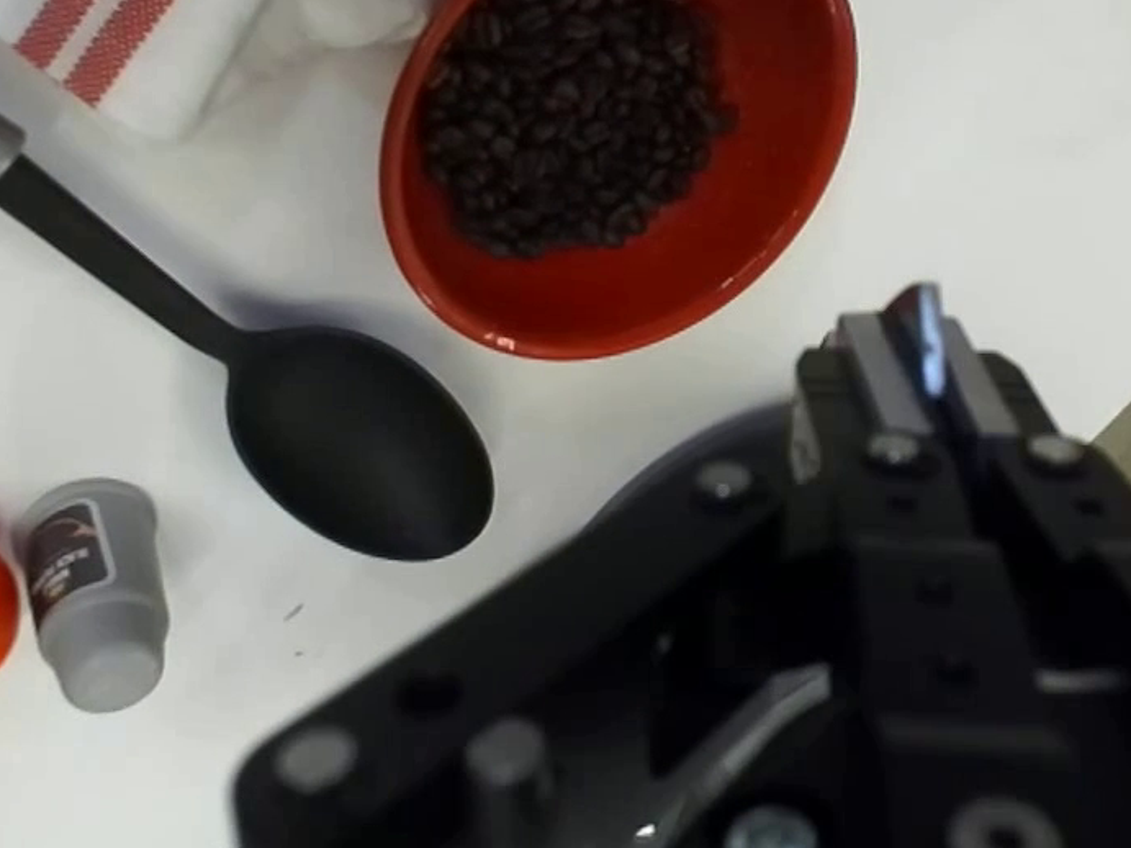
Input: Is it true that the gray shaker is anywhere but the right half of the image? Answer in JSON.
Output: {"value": "yes"}
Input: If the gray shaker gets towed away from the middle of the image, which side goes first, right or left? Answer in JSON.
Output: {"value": "left"}
